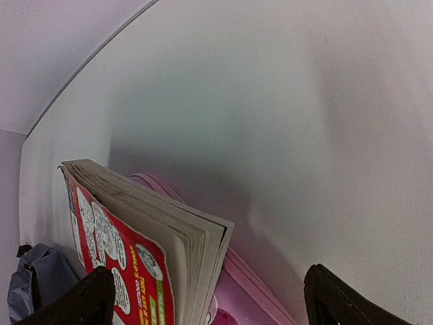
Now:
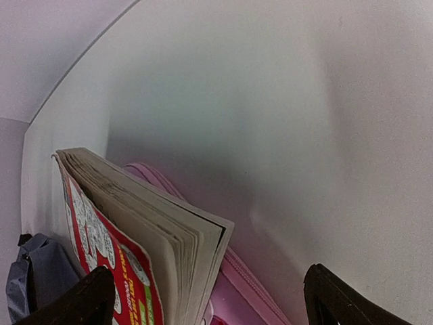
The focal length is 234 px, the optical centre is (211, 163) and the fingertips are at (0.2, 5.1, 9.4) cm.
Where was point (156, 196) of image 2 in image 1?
[163, 202]
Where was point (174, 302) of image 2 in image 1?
[183, 295]
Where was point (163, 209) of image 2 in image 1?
[171, 212]
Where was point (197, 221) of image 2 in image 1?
[202, 222]
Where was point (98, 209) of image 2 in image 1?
[112, 213]
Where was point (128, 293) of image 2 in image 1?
[138, 291]
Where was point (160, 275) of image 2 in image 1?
[172, 269]
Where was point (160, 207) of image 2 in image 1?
[168, 210]
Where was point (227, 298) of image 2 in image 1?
[230, 292]
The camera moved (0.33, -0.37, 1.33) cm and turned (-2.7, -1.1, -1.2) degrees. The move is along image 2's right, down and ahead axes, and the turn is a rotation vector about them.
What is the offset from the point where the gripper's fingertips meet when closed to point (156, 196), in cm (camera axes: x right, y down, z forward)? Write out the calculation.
In image 1: (163, 202)
Lens distortion: small
Without the rotation = (163, 202) rotated by (2.7, 1.1, 1.2) degrees = (167, 190)
Disparity in x = 167 - 156 = 11 px
Pixels from centre = 167 - 211 = -44 px
Depth = (focal length * move right - pixels from centre * move ahead) / disparity = (234 * 0.33 - (-44) * 1.33) / 11 = (77.22 - (-58.52)) / 11 = 135.74 / 11 = 12.3 cm
Right of the camera = (x - centre x) * depth / focal length = (156 - 211) * 12.3 / 234 = -2.9 cm
Down from the camera = (y - centre y) * depth / focal length = (196 - 163) * 12.3 / 234 = 1.7 cm
Offset = (right, down, depth) - fingertips = (-2.9, 1.7, 12.3) - (0.2, 5.1, 9.4) = (-3.1, -3.4, 2.9) cm
If I closed now, would that point be between the fingertips? no
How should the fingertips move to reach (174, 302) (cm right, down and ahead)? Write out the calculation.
In image 1: (183, 295)
Lens distortion: too large to triangulate
Estimated depth ~ 9.5 cm
Right of the camera ~ -1.8 cm
Down from the camera ~ 6.6 cm
Offset = (right, down, depth) - fingertips = (-1.8, 6.6, 9.5) - (0.2, 5.1, 9.4) = (-2.0, 1.5, 0.1) cm
If I closed now, would that point be between the fingertips? maybe
